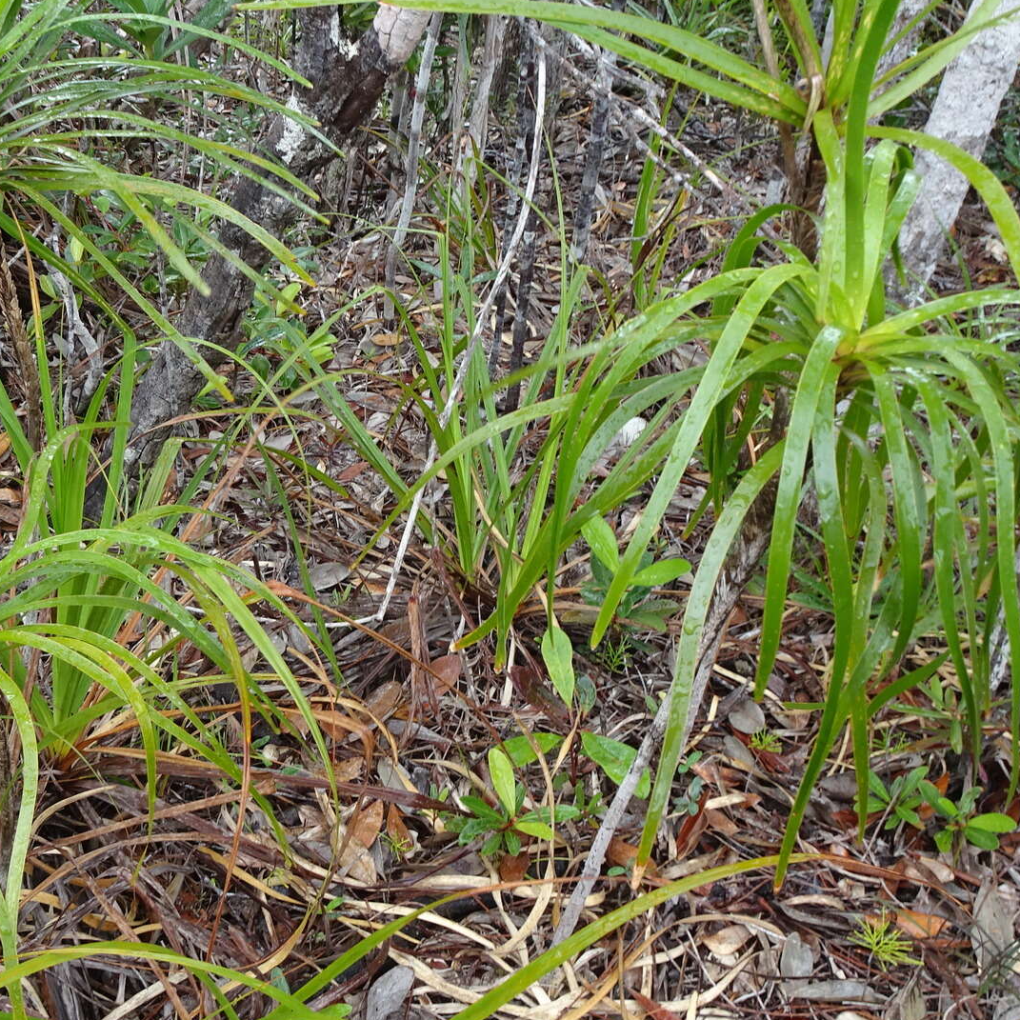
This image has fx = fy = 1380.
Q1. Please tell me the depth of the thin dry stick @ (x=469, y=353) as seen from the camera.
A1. From where the picture was taken, the thin dry stick @ (x=469, y=353) is about 112.1 cm away.

